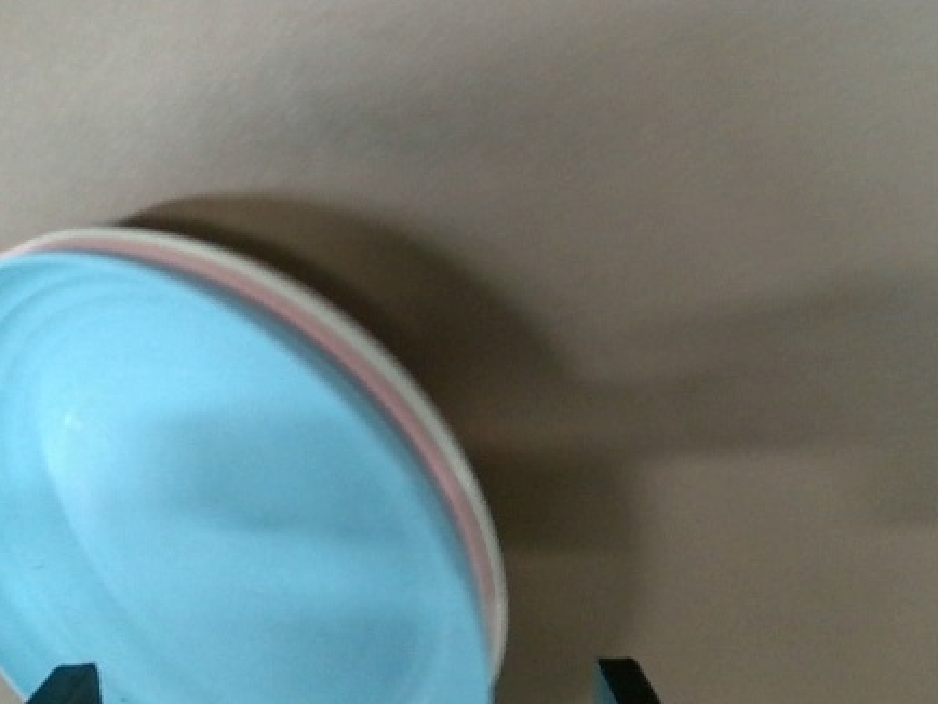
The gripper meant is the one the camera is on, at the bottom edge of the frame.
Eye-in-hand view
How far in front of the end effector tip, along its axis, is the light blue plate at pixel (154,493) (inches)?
Around 3.8 inches.

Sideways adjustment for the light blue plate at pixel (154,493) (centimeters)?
Left by 6.6 centimeters.

